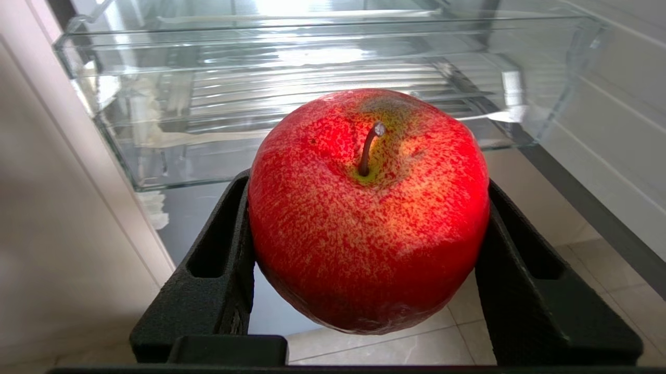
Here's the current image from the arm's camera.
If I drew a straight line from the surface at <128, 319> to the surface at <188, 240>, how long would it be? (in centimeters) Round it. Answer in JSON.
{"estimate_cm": 48}
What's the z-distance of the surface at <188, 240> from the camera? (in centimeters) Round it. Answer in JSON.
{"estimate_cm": 64}
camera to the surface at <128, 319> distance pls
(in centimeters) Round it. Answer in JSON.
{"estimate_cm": 92}
